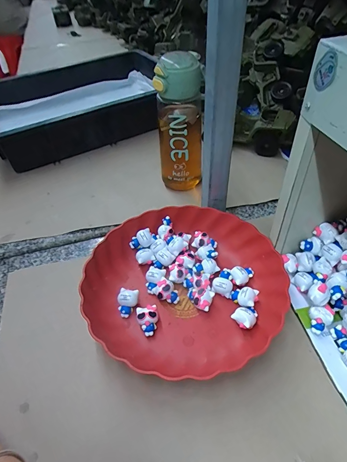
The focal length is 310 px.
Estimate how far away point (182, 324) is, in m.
0.37
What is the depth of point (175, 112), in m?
0.47
